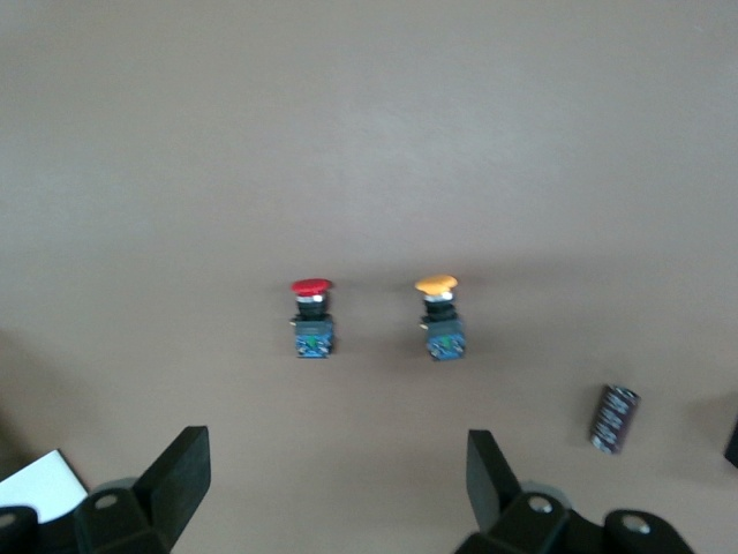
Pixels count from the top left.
measured depth of the spot at pixel 340,106 - 0.441 m
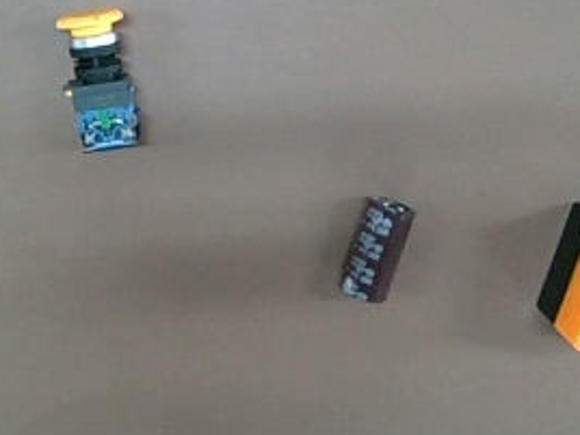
measured depth of the spot at pixel 241,249 - 0.542 m
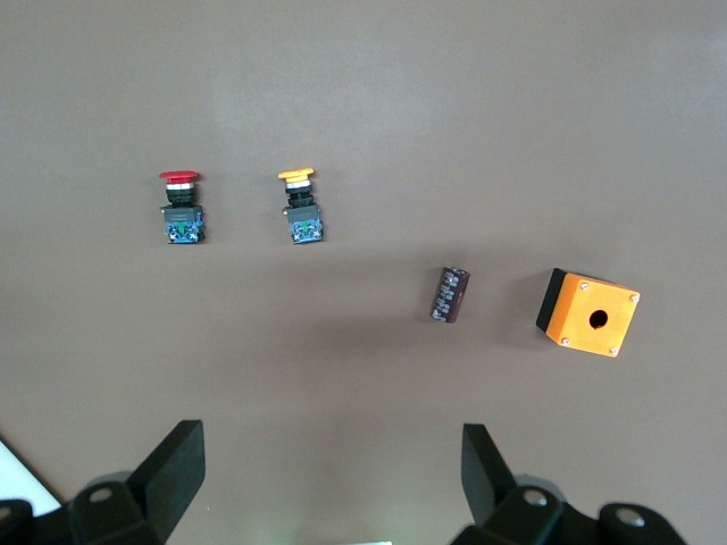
measured depth of the spot at pixel 604,433 - 0.587 m
